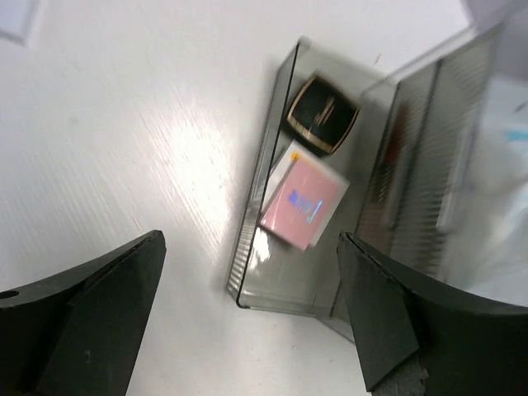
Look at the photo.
Q: what sideways move puts the gripper in line with the black square compact at pixel (322, 115)?
A: Right: 0.063 m.
Q: How much does the wrist need to advance for the fingertips to be even with the black square compact at pixel (322, 115)?
A: ~0.191 m.
